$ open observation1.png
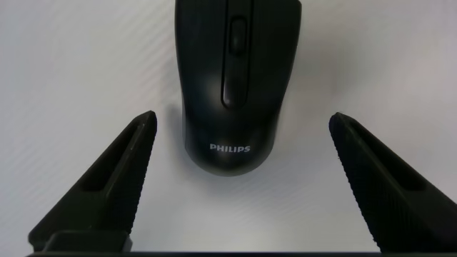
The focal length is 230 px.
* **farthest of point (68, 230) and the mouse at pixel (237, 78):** mouse at pixel (237, 78)
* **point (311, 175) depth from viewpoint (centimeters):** 16.5
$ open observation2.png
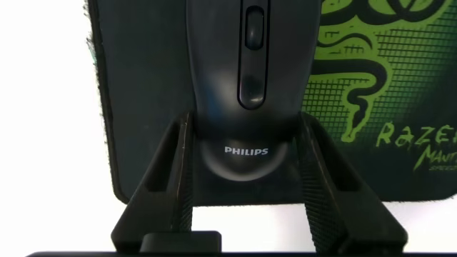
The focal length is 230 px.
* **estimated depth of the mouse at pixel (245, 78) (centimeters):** 9.5
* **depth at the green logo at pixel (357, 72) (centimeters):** 14.1
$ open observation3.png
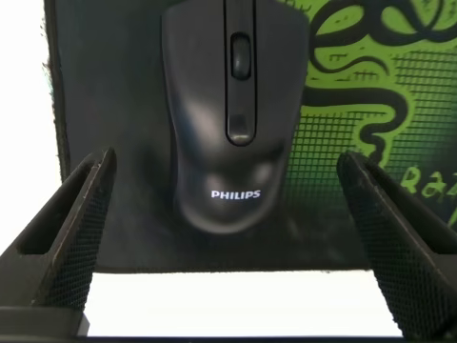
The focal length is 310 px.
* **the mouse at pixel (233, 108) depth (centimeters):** 10.8
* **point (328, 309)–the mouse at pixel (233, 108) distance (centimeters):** 16.3
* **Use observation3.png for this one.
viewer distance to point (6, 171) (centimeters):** 14.0
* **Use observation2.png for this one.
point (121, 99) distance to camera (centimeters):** 13.4
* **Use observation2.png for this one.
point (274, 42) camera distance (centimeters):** 9.0
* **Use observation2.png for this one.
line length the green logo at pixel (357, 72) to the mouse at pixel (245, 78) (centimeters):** 8.8
